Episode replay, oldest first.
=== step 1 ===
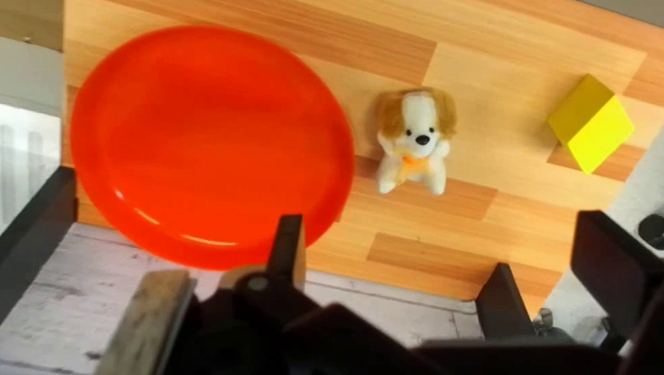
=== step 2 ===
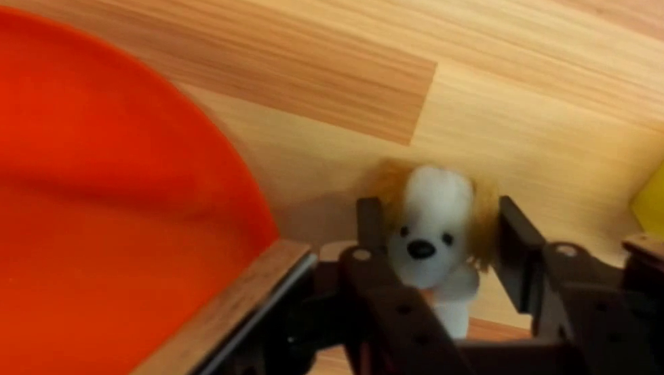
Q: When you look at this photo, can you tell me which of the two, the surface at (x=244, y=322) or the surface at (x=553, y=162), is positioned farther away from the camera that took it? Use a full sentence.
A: Of the surface at (x=244, y=322) and the surface at (x=553, y=162), the camera is farther from the surface at (x=553, y=162).
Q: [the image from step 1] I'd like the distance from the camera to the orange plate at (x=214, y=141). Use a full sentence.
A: The distance between the lens and the orange plate at (x=214, y=141) is 34.3cm.
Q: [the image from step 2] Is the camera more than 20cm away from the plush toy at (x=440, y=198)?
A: Nope.
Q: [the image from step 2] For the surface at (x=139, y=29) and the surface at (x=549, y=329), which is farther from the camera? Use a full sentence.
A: Of the surface at (x=139, y=29) and the surface at (x=549, y=329), the more remote from the camera is the surface at (x=139, y=29).
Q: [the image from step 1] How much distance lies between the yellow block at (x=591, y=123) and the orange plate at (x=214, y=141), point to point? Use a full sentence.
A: The distance of the yellow block at (x=591, y=123) from the orange plate at (x=214, y=141) is about 24.1cm.
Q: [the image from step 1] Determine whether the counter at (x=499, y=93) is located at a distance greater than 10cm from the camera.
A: Yep.
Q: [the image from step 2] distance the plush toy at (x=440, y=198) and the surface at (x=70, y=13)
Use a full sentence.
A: The distance of the plush toy at (x=440, y=198) from the surface at (x=70, y=13) is about 12.8cm.
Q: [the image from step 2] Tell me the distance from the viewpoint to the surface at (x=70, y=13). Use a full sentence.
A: The distance from the camera to the surface at (x=70, y=13) is 15.5cm.
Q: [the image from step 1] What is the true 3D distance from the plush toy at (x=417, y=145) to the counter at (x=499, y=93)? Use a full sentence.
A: The segment joining the plush toy at (x=417, y=145) and the counter at (x=499, y=93) has a length of 6.5cm.
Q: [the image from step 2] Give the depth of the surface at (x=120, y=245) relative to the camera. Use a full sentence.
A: The depth of the surface at (x=120, y=245) is 17.7cm.
